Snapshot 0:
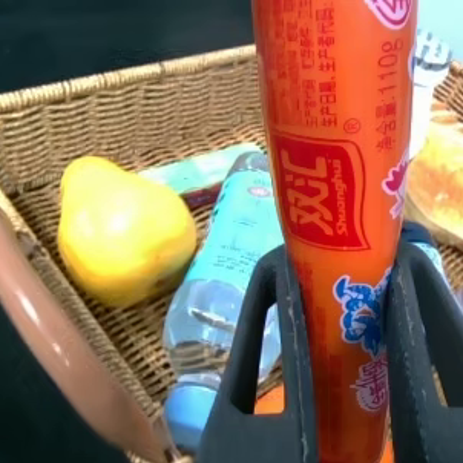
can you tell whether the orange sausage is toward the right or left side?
right
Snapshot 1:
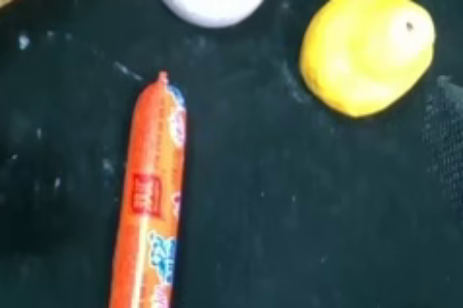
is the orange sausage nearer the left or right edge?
left
